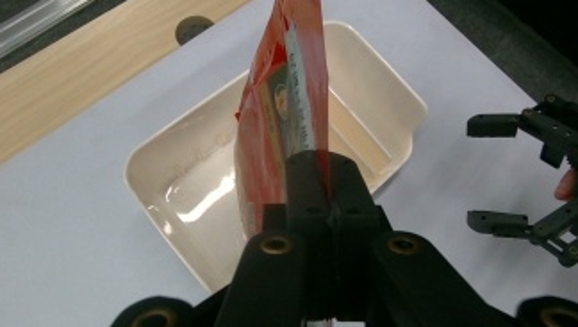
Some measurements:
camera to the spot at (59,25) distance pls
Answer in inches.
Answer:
40.9 inches.
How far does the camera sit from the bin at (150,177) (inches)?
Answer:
12.8 inches.
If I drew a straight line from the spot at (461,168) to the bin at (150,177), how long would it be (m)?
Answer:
0.322 meters.
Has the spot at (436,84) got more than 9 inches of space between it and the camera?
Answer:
Yes.
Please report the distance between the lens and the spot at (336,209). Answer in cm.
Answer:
8.4 centimeters.
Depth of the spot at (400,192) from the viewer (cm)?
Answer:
40.6 centimeters.
